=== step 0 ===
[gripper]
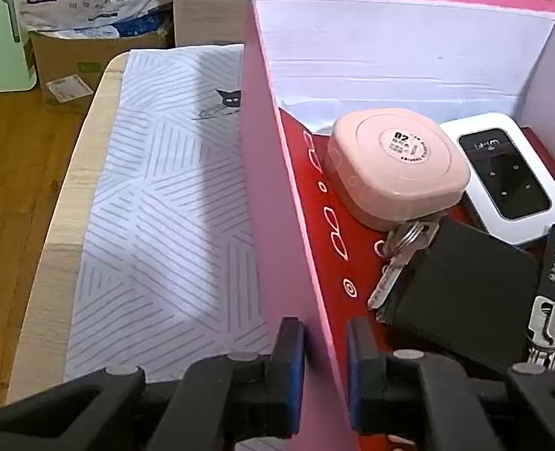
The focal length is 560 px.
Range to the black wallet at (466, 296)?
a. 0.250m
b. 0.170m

a

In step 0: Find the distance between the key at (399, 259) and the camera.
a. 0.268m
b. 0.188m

a

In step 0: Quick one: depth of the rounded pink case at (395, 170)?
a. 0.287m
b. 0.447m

a

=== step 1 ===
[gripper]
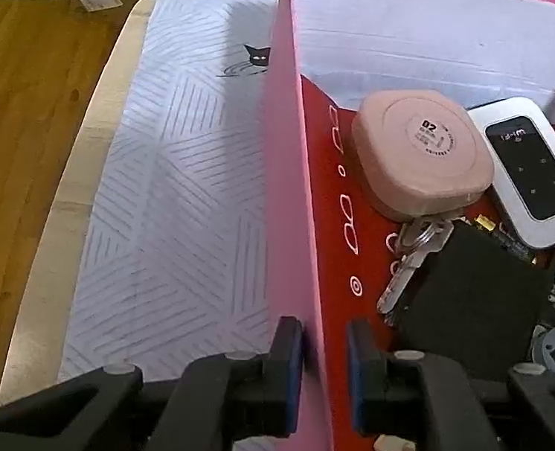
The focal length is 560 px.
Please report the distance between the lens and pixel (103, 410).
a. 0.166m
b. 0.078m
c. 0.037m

b

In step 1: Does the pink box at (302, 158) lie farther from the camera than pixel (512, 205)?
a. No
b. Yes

a

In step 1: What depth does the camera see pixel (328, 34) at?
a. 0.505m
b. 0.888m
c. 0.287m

c

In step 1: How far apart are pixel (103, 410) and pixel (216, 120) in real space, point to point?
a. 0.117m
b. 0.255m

b

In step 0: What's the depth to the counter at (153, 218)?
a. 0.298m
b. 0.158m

a

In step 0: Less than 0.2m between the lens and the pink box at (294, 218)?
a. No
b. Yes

b

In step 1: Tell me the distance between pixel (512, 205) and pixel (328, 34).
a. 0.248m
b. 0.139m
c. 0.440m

b

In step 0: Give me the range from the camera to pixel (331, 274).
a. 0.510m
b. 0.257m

b

